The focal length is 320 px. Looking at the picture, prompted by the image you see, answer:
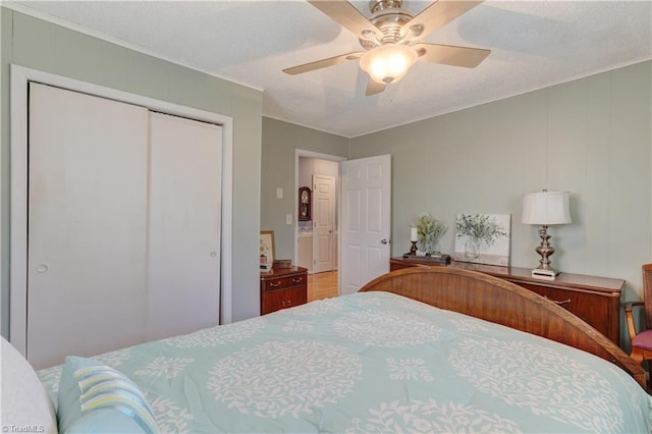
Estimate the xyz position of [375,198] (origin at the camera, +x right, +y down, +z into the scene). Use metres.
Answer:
(0.64, -0.25, 4.23)

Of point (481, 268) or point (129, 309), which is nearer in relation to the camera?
point (129, 309)

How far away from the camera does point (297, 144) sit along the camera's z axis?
4105 mm

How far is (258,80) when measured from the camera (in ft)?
9.13

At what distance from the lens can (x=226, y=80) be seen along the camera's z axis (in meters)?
2.73

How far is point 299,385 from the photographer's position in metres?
1.01

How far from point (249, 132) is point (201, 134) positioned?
0.43m

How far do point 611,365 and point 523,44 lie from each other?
6.38 ft

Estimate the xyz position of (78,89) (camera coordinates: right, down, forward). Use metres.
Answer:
(-1.55, -0.80, 2.04)

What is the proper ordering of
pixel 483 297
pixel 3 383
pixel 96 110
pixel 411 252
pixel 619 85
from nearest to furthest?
pixel 3 383 → pixel 483 297 → pixel 96 110 → pixel 619 85 → pixel 411 252

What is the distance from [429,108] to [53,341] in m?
3.69

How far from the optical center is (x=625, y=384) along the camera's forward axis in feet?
3.60

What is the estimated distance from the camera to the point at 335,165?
725 cm

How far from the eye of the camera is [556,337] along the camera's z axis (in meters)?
1.47

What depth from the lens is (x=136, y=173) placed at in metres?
2.27

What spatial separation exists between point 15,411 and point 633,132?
3.56m

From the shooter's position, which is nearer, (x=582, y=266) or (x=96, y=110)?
(x=96, y=110)

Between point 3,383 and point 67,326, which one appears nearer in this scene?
point 3,383

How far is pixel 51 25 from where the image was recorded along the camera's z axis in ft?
6.35

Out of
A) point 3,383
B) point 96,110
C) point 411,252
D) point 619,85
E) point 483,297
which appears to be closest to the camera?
point 3,383

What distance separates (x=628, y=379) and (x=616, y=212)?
1.90m

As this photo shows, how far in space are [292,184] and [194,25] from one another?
225 centimetres

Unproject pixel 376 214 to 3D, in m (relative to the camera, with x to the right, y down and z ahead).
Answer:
(0.66, -0.03, 4.21)
